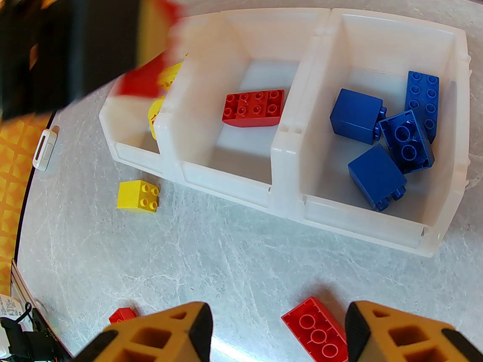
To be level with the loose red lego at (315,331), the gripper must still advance 2.2 in.
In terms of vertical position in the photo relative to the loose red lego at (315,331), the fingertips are further up.
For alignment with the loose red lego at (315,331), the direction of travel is right.
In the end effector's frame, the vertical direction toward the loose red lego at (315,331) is down.
